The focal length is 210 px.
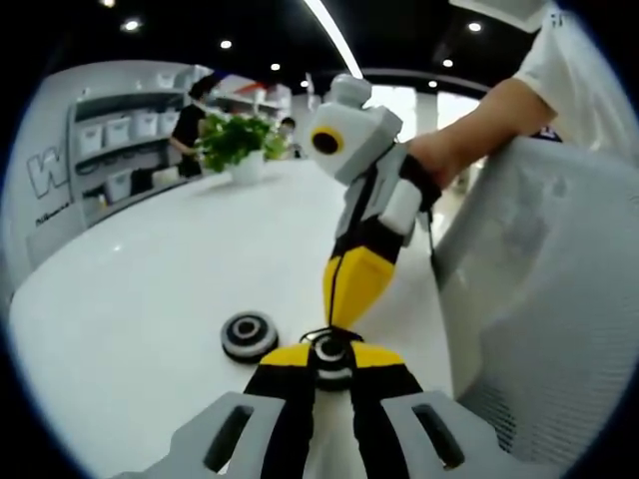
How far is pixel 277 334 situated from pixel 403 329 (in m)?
0.100

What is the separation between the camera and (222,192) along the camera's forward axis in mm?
683

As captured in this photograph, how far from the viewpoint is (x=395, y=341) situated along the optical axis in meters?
0.146

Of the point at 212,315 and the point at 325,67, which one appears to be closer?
the point at 212,315

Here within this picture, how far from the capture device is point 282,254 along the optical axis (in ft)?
0.890

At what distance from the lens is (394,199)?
120mm

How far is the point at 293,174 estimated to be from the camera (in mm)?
923

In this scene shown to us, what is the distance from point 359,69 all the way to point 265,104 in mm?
2343

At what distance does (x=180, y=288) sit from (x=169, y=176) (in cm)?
245.3

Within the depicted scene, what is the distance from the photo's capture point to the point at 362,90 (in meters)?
0.133

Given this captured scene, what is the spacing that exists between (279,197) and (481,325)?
1.719ft

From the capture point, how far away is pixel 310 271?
0.773ft

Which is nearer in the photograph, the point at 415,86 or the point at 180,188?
the point at 180,188

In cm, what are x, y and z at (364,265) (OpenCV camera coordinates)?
(2.2, 1.2, 11.9)

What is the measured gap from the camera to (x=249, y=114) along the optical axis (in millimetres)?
2993

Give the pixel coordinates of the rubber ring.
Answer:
(317,334)

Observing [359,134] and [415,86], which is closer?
[359,134]

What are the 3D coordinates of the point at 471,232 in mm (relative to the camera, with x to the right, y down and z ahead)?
(172, -16, 209)
